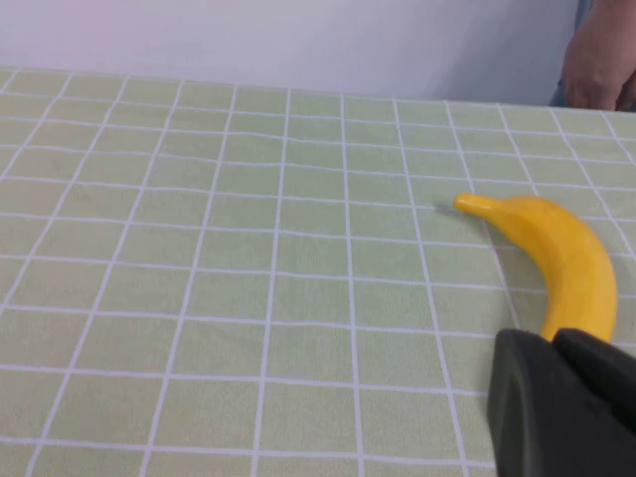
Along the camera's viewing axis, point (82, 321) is 0.334 m out.
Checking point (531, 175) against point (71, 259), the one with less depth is point (71, 259).
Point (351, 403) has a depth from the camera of 0.306 m.
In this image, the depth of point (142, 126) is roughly 0.488 m.
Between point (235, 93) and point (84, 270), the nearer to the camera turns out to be point (84, 270).
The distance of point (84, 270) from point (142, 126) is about 0.168 m.
